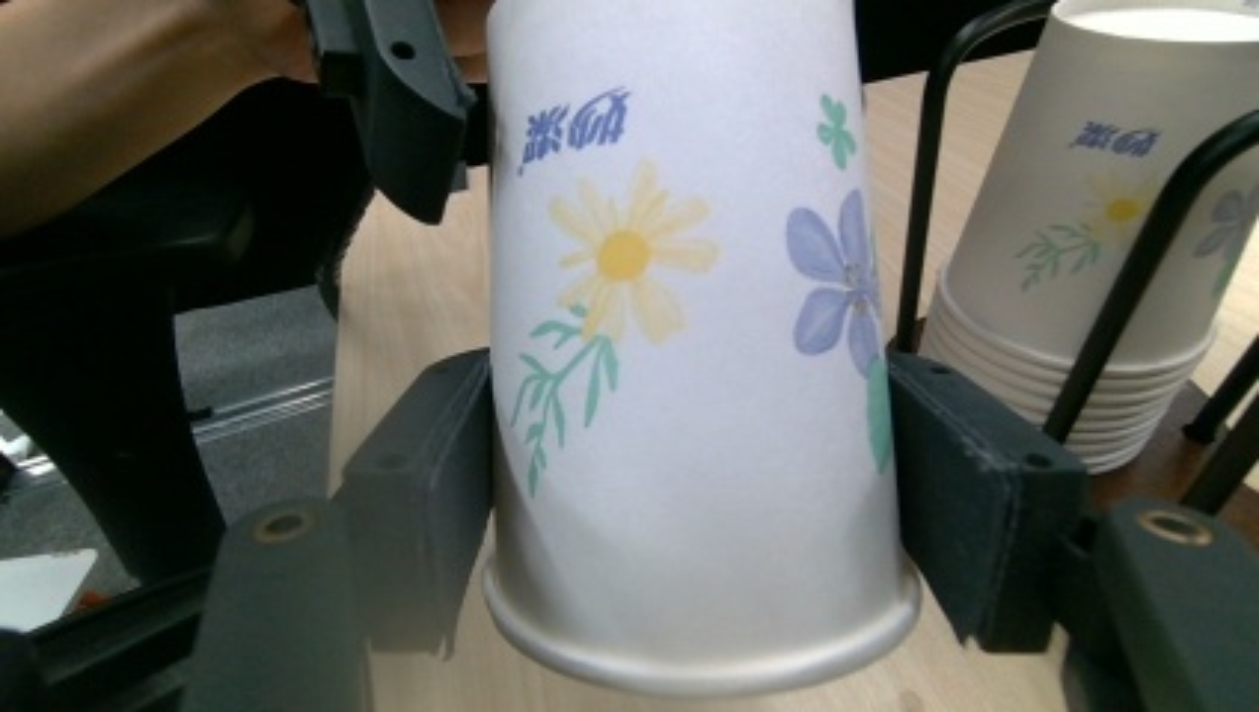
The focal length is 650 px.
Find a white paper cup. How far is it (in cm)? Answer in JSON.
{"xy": [702, 571], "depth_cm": 7.5}
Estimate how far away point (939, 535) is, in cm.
8.1
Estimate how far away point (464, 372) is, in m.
0.095
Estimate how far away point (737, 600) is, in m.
0.074
